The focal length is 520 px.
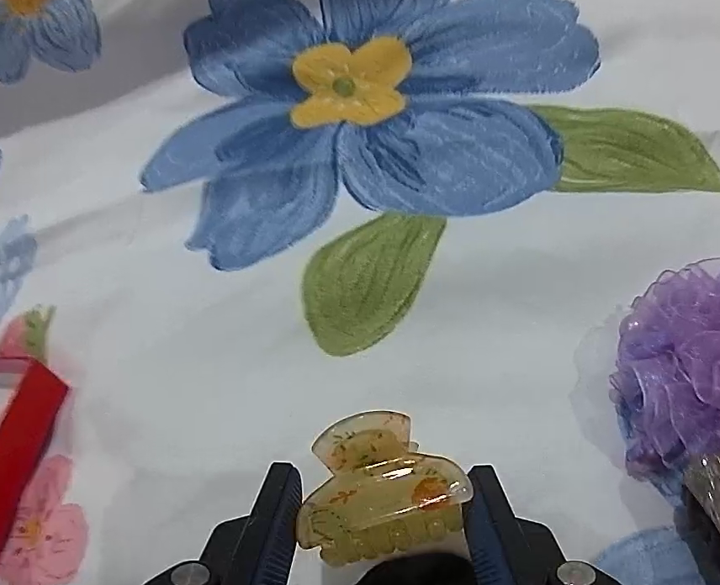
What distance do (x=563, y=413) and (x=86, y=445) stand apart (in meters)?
0.198

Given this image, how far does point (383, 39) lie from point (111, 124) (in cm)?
22.2

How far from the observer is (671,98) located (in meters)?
0.211

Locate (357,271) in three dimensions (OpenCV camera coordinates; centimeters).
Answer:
(-0.1, -0.8, 20.0)

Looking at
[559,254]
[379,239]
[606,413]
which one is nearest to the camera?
[606,413]

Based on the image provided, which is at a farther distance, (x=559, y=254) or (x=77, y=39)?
(x=77, y=39)

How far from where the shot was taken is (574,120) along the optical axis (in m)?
0.224

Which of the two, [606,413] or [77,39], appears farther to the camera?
[77,39]

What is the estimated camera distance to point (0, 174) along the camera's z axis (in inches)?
15.51

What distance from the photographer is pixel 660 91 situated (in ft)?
0.708

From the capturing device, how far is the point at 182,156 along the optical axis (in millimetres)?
317

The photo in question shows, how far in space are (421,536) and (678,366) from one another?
0.080 meters

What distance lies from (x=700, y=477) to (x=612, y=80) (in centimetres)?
21.1

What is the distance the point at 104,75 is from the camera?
0.353 metres

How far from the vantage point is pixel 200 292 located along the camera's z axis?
0.229m

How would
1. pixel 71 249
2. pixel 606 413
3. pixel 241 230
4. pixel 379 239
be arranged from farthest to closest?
pixel 71 249 > pixel 241 230 > pixel 379 239 > pixel 606 413

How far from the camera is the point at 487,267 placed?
183 millimetres

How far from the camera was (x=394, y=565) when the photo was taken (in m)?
0.114

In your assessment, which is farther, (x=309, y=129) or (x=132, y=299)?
(x=309, y=129)

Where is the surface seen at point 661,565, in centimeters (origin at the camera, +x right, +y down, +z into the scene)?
(7.9, 6.9, 10.4)

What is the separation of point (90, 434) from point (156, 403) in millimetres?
43

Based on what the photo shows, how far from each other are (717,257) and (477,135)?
12.4 centimetres

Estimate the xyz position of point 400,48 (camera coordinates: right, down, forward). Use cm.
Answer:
(2.3, -14.9, 28.9)
